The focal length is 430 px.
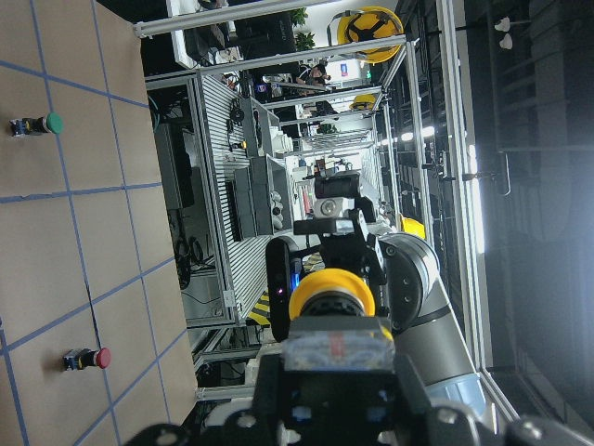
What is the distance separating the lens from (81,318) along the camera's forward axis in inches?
33.32

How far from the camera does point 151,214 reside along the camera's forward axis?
1.171 metres

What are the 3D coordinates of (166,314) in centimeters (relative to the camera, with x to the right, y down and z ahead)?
(-37.0, 24.6, 116.5)

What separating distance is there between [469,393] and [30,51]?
3.000 feet

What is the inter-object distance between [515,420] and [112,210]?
1.018 metres

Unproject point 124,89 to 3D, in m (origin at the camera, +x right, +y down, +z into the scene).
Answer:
(-0.468, -0.347, 1.130)

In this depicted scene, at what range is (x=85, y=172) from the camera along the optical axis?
3.029 feet

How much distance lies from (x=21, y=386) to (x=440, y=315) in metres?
0.659

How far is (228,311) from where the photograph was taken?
1703 mm

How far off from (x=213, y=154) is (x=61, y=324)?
3.615 ft

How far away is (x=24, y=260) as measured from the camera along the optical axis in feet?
2.387

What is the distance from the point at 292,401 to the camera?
0.458 feet

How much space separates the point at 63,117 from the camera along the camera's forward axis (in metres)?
0.875

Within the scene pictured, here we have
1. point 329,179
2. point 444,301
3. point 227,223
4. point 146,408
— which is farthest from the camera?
point 227,223

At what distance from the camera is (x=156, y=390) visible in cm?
107.2

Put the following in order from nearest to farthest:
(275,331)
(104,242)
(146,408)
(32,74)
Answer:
(275,331), (32,74), (104,242), (146,408)

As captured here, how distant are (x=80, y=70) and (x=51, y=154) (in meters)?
0.238

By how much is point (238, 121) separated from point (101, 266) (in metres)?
1.416

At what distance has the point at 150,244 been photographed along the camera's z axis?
1142 mm

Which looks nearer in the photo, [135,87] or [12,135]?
[12,135]

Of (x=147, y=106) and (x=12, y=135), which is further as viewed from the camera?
(x=147, y=106)

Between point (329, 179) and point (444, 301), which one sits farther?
point (444, 301)

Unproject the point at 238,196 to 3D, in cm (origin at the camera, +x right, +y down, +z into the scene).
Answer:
(-28.8, -11.4, 188.9)
